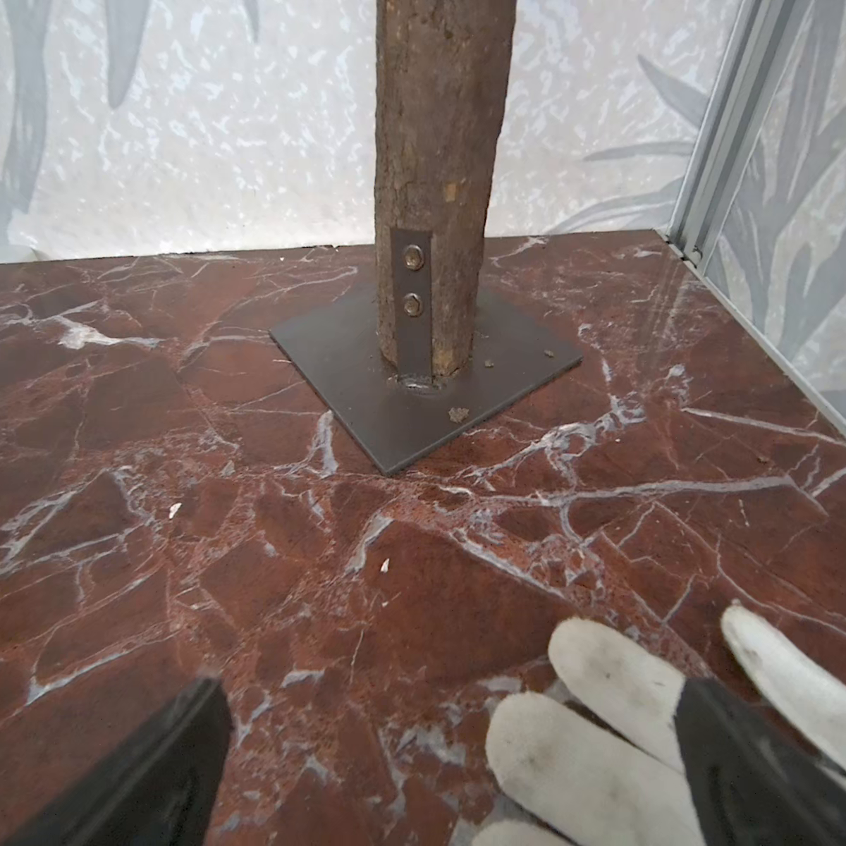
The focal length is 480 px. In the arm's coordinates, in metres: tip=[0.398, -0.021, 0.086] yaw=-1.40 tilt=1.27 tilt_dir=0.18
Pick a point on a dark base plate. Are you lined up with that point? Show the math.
Dark base plate: at (397, 421)
Going straight down, the gripper lands at: (451, 795)
Gap right in the picture ≈ -0.031 m
Gap up in the picture ≈ 0.152 m
Picture right, in the arm's axes = (cos(yaw), sin(yaw)) = (cos(-1.40), sin(-1.40)) = (0.170, -0.985)
Picture up, in the arm's axes = (-sin(yaw), cos(yaw)) = (0.985, 0.170)
Move = gap right × picture right + gap up × picture up = -0.031 × (0.170, -0.985) + 0.152 × (0.985, 0.170) = (0.144, 0.056) m
Target = tip + move = (0.398, -0.021) + (0.144, 0.056) = (0.542, 0.035) m
Distance to move = √(0.144² + 0.056²) = 0.155 m
Lined up (within 0.02 m)? 0.155 ≥ 0.02, so no
